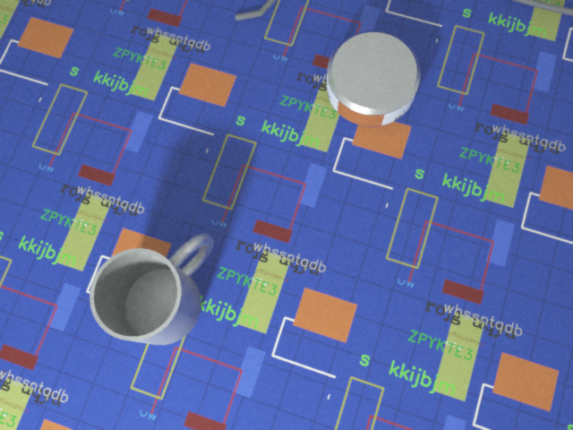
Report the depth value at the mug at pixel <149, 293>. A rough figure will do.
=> 523 millimetres
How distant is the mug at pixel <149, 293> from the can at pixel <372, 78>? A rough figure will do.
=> 278 millimetres
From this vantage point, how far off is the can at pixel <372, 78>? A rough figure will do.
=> 533 millimetres
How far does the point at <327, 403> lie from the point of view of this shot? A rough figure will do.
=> 497 millimetres
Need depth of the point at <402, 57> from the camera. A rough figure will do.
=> 537 millimetres
